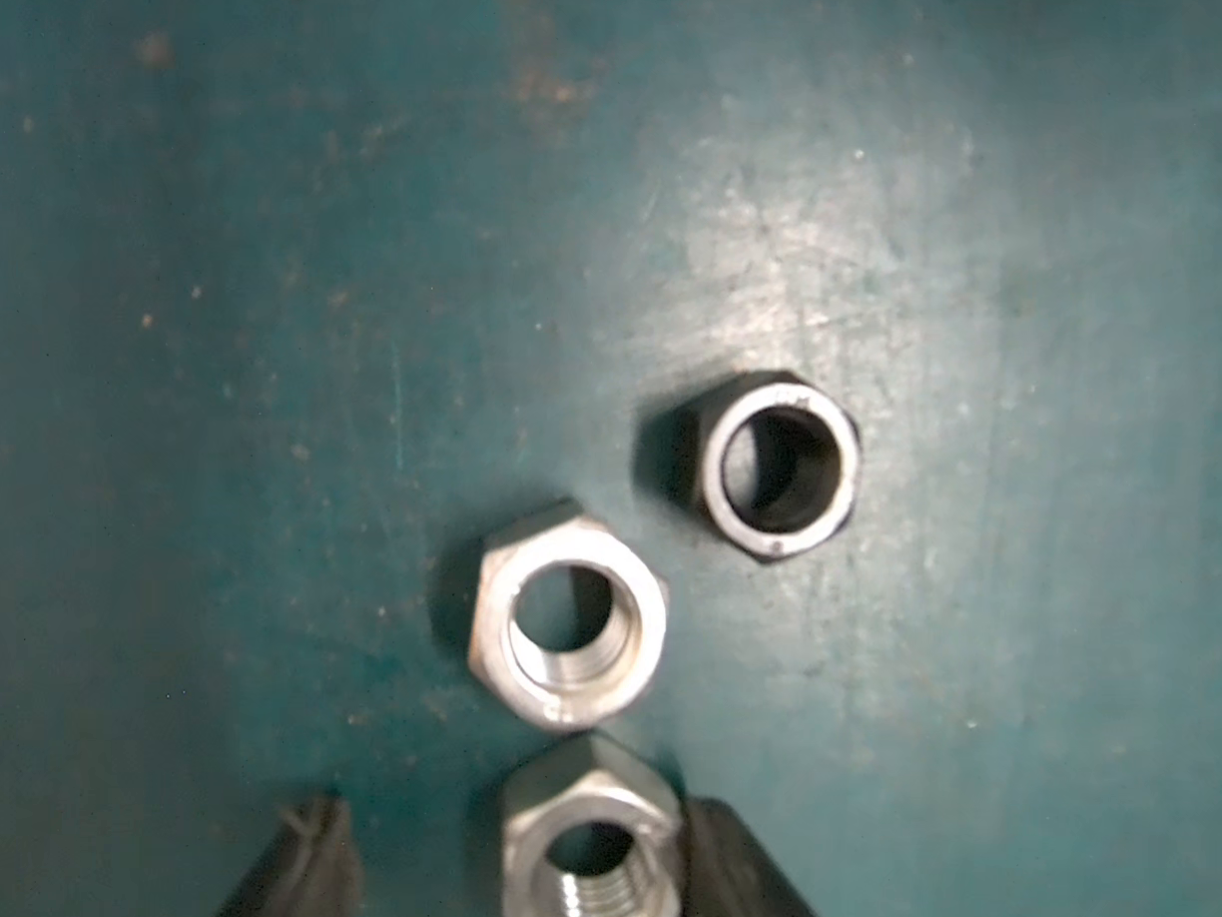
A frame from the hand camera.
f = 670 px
Prompt: Compared to 0.9 cm, is the boxed silver nut at pixel (777, 503) wider?
Response: yes

Prompt: Give me the range from the camera to the boxed silver nut at pixel (777, 503). Use a full sentence.
Response: The distance from the camera to the boxed silver nut at pixel (777, 503) is 9.0 cm.

